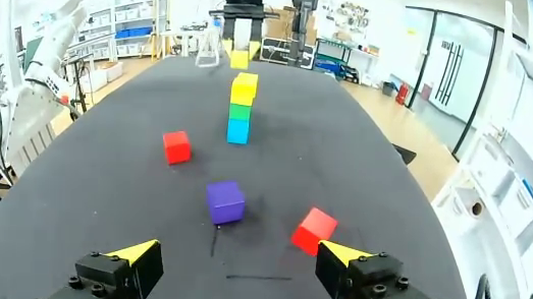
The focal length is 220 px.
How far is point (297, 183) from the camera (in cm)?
26.7
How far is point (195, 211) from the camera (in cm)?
21.8
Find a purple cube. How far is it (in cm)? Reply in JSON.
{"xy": [226, 200], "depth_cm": 19.7}
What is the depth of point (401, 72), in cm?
356.8
